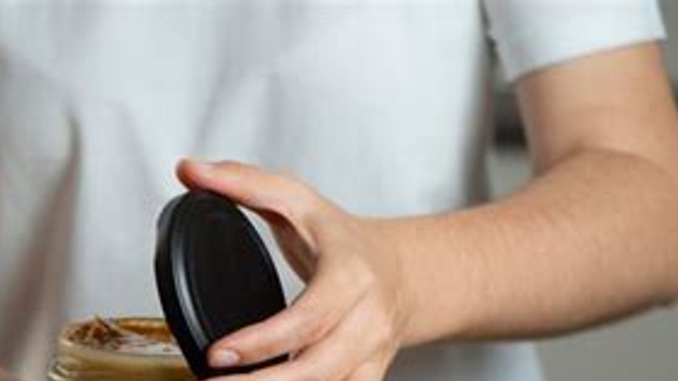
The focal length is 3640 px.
What's your best estimate of how long the black plastic lid seen at (212, 275) is?
Answer: It measures roughly 8 centimeters.
How far does the camera sit from the black plastic lid seen at (212, 275)?
Answer: That's 152 centimeters.
